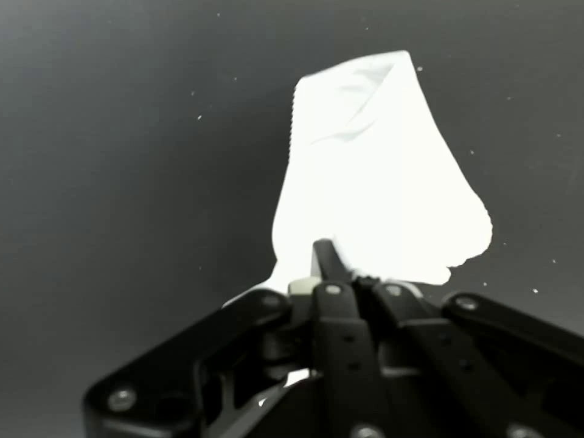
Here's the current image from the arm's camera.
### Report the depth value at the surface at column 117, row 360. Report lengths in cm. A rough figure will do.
I'd estimate 31 cm.

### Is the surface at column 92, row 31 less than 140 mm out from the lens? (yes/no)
no

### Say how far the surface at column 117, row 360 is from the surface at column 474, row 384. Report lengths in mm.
I get 281 mm.

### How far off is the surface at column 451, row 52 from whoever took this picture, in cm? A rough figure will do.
Roughly 25 cm.

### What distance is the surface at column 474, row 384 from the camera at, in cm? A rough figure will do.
About 9 cm.

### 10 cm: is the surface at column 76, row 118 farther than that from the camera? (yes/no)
yes

